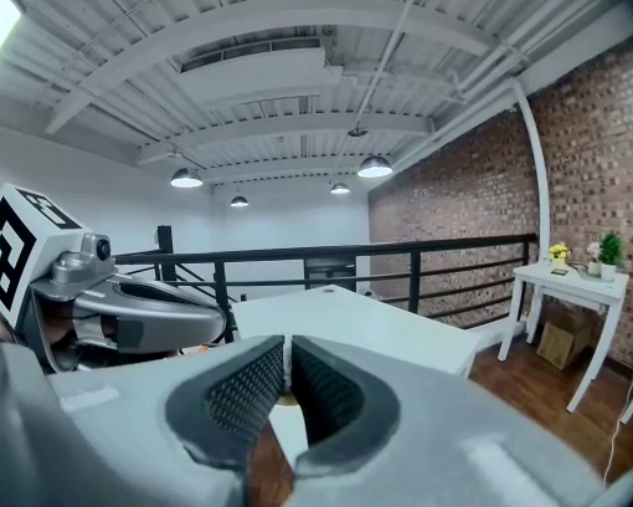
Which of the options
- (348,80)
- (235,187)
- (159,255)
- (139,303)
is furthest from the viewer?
(235,187)

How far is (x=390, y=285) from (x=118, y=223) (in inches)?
259.38

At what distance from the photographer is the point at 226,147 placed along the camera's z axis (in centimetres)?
338.0

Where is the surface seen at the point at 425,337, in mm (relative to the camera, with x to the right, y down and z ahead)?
(343, 260, 535)

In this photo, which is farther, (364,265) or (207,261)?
(364,265)

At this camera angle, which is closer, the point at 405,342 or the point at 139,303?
the point at 139,303

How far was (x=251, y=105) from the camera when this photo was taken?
7.222 ft

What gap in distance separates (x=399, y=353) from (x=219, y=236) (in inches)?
254.00

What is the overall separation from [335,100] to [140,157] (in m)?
3.695

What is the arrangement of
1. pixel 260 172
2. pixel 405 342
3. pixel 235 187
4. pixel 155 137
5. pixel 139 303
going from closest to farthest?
pixel 139 303 < pixel 405 342 < pixel 155 137 < pixel 260 172 < pixel 235 187

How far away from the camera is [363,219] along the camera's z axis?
6.527 meters

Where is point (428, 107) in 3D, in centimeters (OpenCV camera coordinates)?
(197.8, -239.5, 248.4)

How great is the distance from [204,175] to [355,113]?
162.91 inches

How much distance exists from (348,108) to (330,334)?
10.935 ft

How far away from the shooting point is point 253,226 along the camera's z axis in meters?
5.972

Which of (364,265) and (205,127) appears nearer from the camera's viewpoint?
(205,127)

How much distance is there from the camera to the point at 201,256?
3.957ft

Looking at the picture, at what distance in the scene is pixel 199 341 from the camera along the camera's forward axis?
108 mm

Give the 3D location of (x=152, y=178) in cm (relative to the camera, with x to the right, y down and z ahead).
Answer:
(-343.5, -158.7, 289.2)

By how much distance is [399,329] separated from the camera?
600 millimetres

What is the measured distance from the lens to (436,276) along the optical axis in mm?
3383

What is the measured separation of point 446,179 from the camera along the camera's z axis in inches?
112.05

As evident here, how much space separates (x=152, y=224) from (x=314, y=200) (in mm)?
4781
